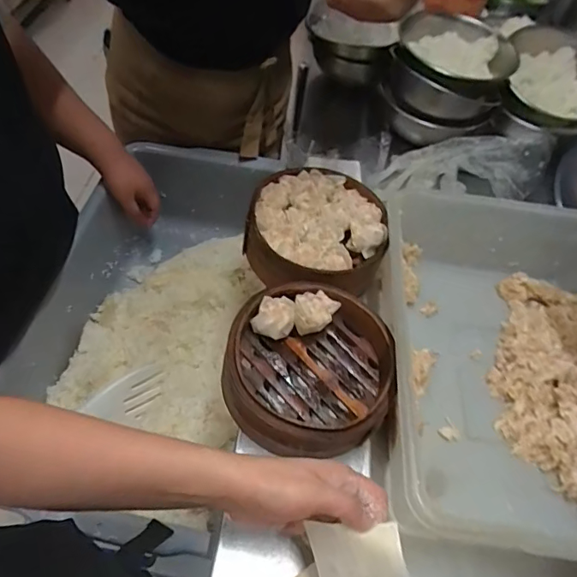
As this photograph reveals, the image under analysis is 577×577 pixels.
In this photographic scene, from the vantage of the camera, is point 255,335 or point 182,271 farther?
point 182,271

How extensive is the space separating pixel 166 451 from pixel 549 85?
781mm

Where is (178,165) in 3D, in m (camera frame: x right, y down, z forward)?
(-0.199, -0.219, 0.845)

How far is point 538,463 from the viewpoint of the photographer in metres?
0.489

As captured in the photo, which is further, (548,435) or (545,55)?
(545,55)

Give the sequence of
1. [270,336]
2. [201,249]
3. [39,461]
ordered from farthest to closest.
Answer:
[201,249] > [270,336] > [39,461]

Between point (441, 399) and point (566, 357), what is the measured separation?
13.7 centimetres

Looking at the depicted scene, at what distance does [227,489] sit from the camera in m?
0.334

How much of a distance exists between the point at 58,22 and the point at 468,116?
7.387 feet

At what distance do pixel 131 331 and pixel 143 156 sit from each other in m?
0.318

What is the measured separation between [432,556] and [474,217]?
36.0 centimetres

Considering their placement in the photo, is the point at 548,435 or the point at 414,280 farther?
the point at 414,280

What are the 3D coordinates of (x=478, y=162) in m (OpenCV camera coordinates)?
(0.261, -0.175, 0.685)

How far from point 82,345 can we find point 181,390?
7.05 inches

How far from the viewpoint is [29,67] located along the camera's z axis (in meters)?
0.689

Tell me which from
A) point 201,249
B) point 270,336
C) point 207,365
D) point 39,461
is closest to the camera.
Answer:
point 39,461

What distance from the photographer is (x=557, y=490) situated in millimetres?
481

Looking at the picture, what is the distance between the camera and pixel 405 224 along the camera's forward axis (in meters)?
0.584

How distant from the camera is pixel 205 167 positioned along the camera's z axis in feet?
2.768

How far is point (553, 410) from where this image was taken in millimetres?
497

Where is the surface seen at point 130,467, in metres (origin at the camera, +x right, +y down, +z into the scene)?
(-0.112, 0.126, 0.329)

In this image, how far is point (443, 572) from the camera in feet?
1.383

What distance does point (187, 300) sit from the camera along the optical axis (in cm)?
77.6
